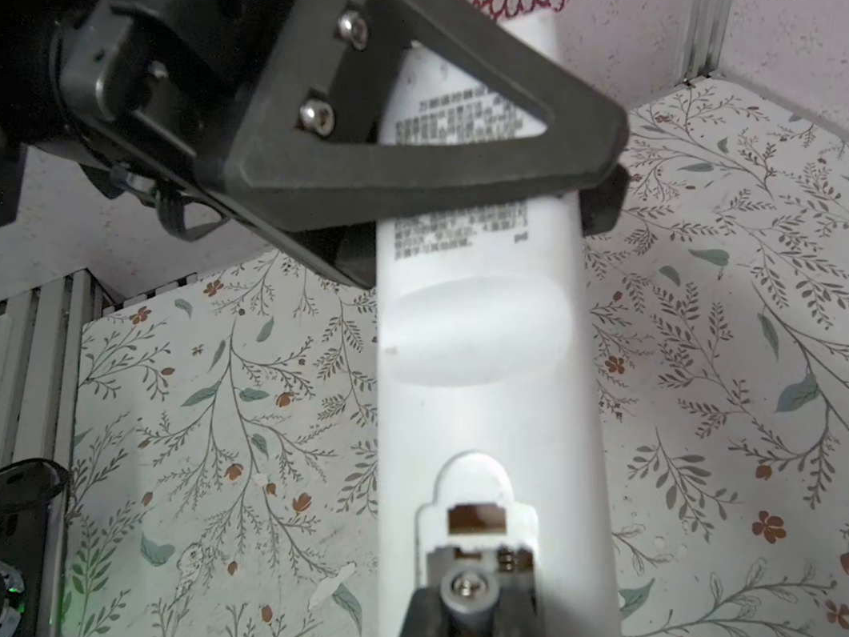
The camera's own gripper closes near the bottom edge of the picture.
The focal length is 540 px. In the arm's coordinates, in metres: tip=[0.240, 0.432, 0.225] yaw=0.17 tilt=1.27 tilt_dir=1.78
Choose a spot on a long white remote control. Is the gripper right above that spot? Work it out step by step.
Long white remote control: pixel (482, 362)
Going straight down, the gripper lands at: (465, 621)
Error right in the picture ~ 0.006 m
Error up in the picture ~ 0.041 m
Picture right, in the arm's axes = (cos(yaw), sin(yaw)) = (cos(0.17), sin(0.17)) = (0.986, 0.169)
Picture up, in the arm's axes = (-sin(yaw), cos(yaw)) = (-0.169, 0.986)
Move = error right * picture right + error up * picture up = 0.006 * (0.986, 0.169) + 0.041 * (-0.169, 0.986) = (-0.001, 0.041) m
Target = tip + move = (0.240, 0.432) + (-0.001, 0.041) = (0.239, 0.473) m
Length of the move = sqrt((-0.001)**2 + 0.041**2) = 0.041 m
Lined up (within 0.02 m)? 0.041 >= 0.02, so no
